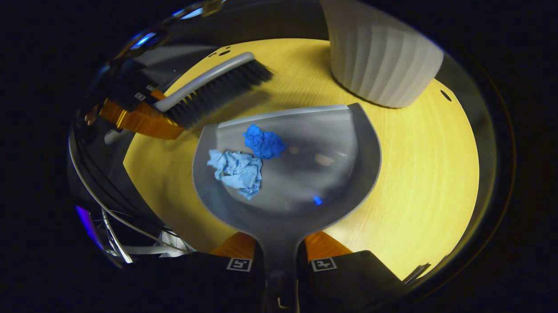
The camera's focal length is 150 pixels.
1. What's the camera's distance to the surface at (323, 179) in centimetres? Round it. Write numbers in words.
thirteen centimetres
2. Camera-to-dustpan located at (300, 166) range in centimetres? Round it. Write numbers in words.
fourteen centimetres
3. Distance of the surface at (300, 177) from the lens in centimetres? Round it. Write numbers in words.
fourteen centimetres
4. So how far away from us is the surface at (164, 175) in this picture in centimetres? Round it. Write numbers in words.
nineteen centimetres
